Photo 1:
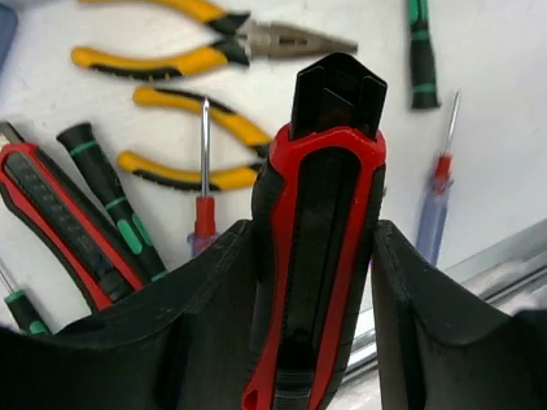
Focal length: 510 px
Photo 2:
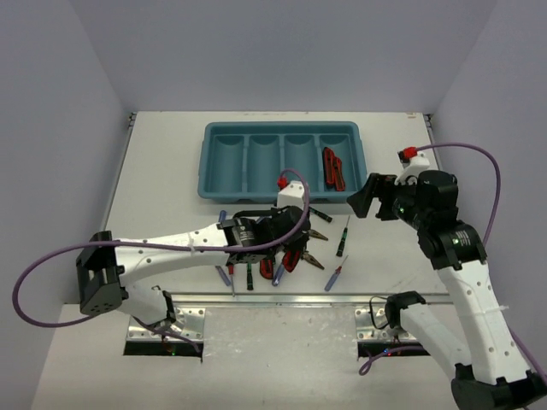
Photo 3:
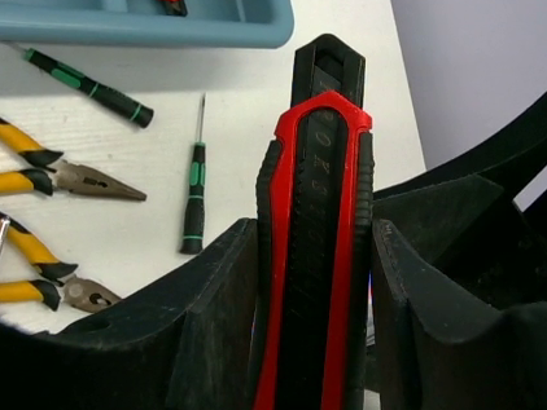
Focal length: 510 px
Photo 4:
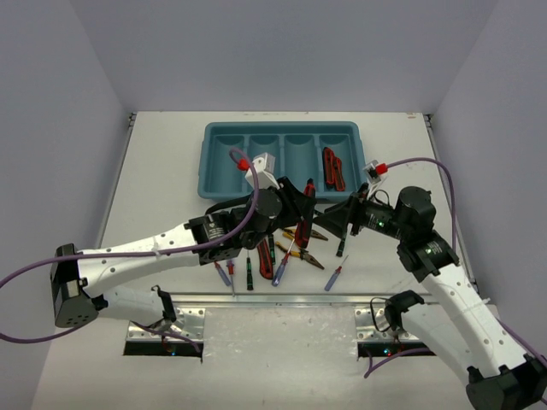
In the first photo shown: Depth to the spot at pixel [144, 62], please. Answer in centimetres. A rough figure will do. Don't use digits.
Twenty-nine centimetres
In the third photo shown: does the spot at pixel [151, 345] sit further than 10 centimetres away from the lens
No
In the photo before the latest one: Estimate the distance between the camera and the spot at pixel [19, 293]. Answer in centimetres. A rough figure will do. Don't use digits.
Thirty-five centimetres
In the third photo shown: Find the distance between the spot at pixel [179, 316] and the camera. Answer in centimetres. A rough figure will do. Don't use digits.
Eight centimetres
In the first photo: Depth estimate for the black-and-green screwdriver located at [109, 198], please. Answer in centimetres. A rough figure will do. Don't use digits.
Twenty-nine centimetres
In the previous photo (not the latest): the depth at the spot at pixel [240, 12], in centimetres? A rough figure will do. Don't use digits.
Forty-four centimetres
